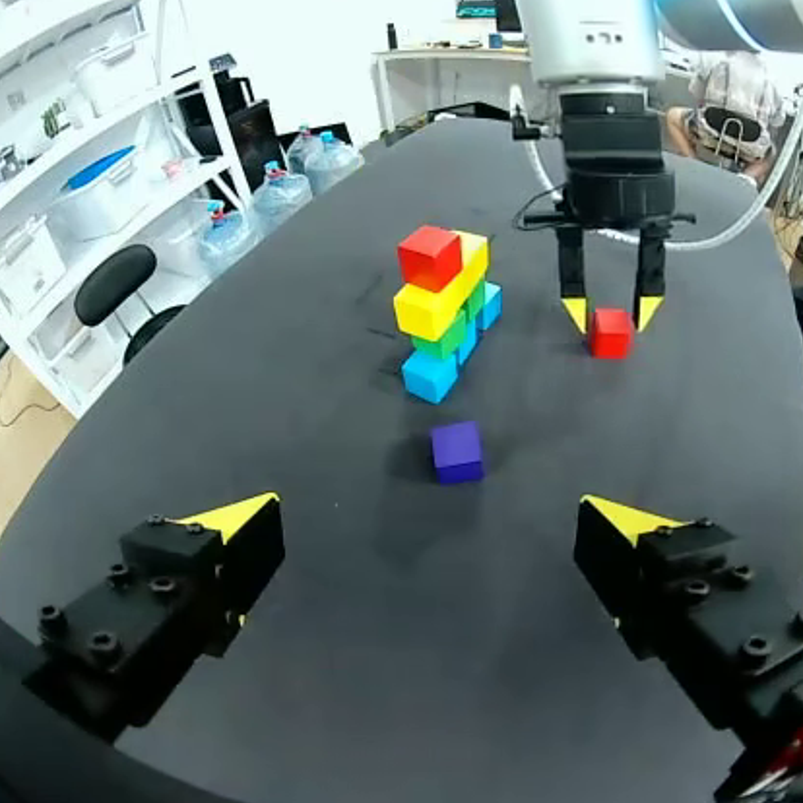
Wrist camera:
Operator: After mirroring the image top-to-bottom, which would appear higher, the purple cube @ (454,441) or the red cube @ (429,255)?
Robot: the purple cube
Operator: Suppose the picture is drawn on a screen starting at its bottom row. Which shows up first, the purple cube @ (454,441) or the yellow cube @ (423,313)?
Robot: the purple cube
